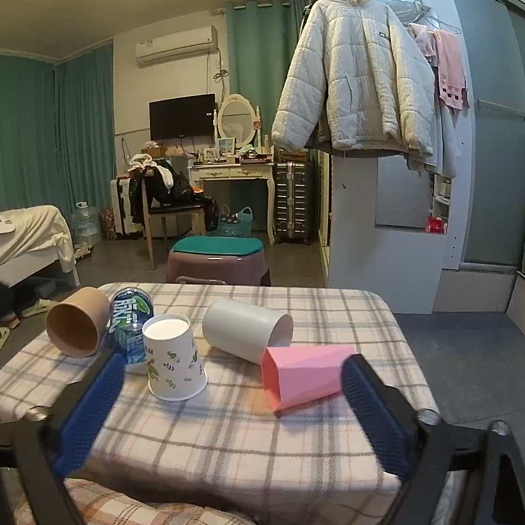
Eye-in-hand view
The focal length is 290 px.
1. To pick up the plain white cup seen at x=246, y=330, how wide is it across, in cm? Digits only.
6.6
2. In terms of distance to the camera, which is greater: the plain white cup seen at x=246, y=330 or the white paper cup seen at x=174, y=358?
plain white cup
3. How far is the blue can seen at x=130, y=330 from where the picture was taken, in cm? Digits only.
34.1
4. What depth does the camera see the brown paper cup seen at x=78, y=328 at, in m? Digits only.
0.422
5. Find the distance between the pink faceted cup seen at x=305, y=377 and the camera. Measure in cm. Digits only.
26.3
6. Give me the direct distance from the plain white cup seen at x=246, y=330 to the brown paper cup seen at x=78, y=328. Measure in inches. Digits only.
11.2
